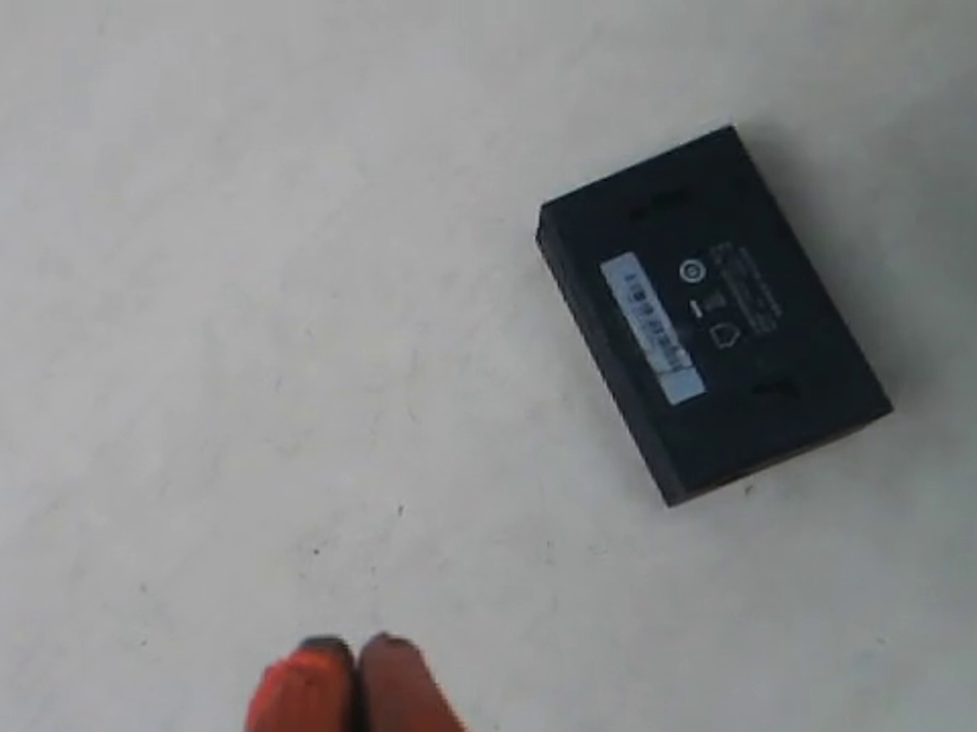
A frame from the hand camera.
**Question:** how long is the thing, the black box
a. 0.080 m
b. 0.123 m
**Answer:** a.

**Question:** how far away is the black box from the camera in this shot
a. 0.238 m
b. 0.147 m
**Answer:** a.

